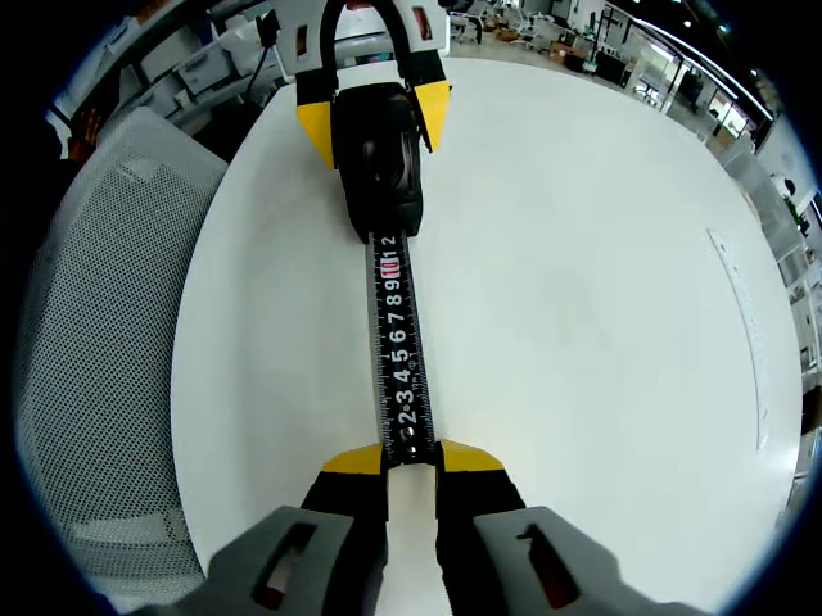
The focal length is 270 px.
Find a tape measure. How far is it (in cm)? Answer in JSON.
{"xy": [401, 381], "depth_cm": 12.5}
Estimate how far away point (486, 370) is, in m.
0.138
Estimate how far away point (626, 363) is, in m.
0.133
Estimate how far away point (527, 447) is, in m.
0.122
